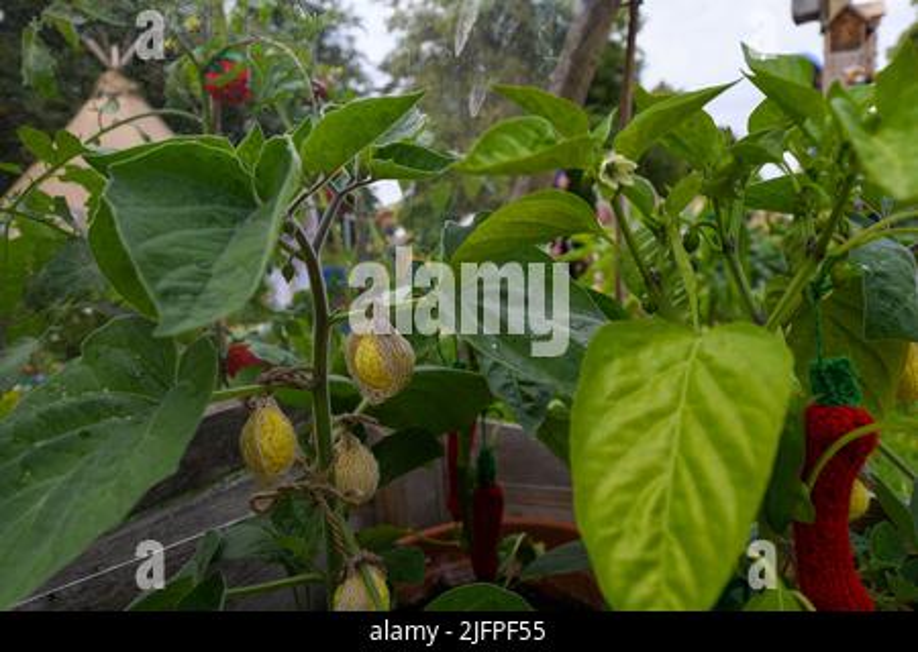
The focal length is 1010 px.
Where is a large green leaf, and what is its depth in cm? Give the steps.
Position in the image: (674, 455)
Edge pixels: (643, 608), (698, 335)
Span in the image = √((698 - 643)² + (608 - 335)²) = 278 px
Actual span ≈ 11.1 cm
Distance = focal length · actual span / span in the image = 1010 · 11.1 / 278 = 40.3 cm
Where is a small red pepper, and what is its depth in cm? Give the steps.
Position in the image: (833, 492)
Edge pixels: (829, 610), (837, 359)
Span in the image = √((837 - 829)² + (610 - 359)²) = 251 px
Actual span ≈ 12.0 cm
Distance = focal length · actual span / span in the image = 1010 · 12.0 / 251 = 48.3 cm
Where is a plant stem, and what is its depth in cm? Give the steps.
Position in the image: (321, 388)
Edge pixels: (296, 225), (329, 600)
Span in the image = √((329 - 296)² + (600 - 225)²) = 376 px
Actual span ≈ 21.0 cm
Distance = focal length · actual span / span in the image = 1010 · 21.0 / 376 = 56.4 cm
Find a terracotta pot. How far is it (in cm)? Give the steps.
Position in the image: (462, 573)
Edge pixels: (400, 542), (592, 577)
Span in the image = √((592 - 400)² + (577 - 542)²) = 195 px
Actual span ≈ 17.1 cm
Distance = focal length · actual span / span in the image = 1010 · 17.1 / 195 = 88.6 cm
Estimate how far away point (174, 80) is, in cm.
82.6
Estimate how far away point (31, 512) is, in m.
0.455
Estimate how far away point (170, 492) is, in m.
0.766
